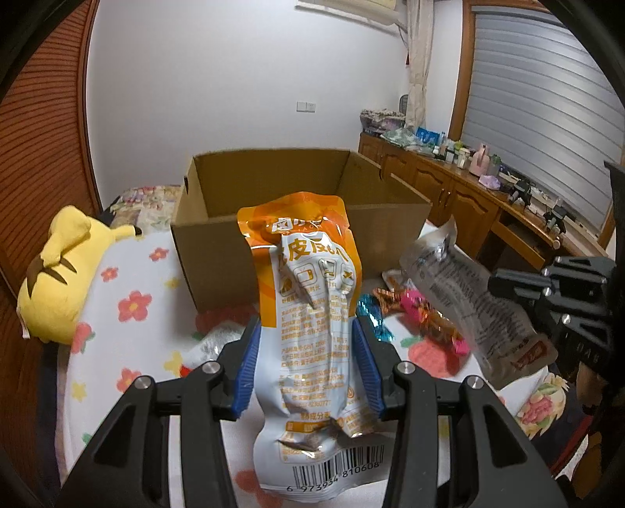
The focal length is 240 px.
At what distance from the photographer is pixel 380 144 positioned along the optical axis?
6.080ft

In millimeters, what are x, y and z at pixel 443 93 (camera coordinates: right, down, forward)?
(1122, -1403, 1432)

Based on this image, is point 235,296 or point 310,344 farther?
point 235,296

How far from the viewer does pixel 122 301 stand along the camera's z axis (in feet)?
0.81

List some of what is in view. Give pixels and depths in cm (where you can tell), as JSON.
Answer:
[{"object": "blue wrapper", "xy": [371, 317]}, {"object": "wooden cabinet", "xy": [469, 203], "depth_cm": 117.0}, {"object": "yellow plush toy", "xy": [66, 270]}, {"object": "open cardboard box", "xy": [219, 231], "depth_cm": 19.9}]

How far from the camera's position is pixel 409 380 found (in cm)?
6.7

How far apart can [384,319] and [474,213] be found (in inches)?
50.14

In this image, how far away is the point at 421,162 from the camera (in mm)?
1469

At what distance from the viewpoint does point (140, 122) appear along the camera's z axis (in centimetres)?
132.3

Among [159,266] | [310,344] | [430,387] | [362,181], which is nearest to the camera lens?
[430,387]

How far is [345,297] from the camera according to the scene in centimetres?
11.1

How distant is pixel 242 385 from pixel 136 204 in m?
1.23

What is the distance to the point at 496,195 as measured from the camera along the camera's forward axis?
1.01 meters

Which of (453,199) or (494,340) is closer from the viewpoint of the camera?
(494,340)

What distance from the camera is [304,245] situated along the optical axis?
11.9 centimetres

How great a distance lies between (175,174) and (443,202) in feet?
6.84

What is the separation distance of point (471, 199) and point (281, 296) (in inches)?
57.35

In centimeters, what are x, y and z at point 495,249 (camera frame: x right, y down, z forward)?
(117.9, -6.6, 120.4)
